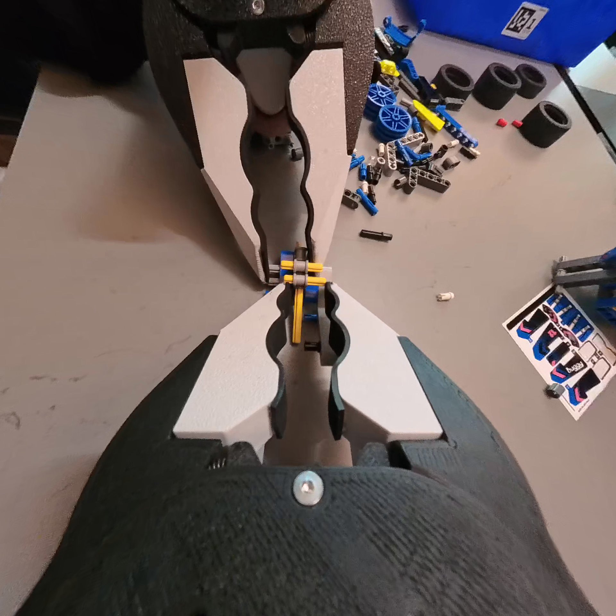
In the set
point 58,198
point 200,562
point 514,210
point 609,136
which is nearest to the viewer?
point 200,562

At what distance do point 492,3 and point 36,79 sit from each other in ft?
1.55

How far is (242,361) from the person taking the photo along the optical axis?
0.08 metres

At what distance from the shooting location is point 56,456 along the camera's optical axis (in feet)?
0.37

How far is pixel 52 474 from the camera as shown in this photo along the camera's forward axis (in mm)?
112

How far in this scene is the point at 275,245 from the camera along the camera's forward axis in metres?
0.17

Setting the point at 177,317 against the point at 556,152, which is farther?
the point at 556,152

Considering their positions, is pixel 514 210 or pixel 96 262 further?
pixel 514 210

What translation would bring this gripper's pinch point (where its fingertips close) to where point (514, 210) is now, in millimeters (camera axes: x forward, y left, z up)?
(92, -195, 77)

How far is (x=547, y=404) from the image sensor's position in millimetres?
180

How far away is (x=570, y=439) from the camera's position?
17.4 cm

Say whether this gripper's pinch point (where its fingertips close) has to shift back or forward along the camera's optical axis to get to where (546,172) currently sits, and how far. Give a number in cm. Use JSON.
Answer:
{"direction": "forward", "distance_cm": 12.5}

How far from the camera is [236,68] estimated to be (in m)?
0.13

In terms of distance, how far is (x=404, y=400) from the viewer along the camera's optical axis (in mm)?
71

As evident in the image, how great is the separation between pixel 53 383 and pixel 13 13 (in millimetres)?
224

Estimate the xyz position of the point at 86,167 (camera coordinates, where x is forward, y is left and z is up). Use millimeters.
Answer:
(163, 139, 88)

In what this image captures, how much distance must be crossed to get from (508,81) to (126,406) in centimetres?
47.0

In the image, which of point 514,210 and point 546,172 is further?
point 546,172

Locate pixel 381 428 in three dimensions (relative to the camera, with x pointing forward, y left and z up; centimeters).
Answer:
(6.4, -1.8, -3.0)

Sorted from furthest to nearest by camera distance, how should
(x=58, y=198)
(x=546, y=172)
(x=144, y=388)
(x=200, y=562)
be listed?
(x=546, y=172) → (x=58, y=198) → (x=144, y=388) → (x=200, y=562)

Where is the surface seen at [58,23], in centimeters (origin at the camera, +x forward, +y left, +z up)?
(16.1, 15.6, 17.8)

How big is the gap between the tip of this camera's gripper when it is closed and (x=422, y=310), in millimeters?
89

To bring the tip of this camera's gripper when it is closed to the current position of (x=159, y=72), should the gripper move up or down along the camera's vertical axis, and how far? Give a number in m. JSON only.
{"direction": "up", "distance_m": 0.086}

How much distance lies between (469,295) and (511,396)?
7.4 cm

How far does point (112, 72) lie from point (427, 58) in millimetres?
329

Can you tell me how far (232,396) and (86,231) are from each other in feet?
0.49

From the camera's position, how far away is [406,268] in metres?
0.19
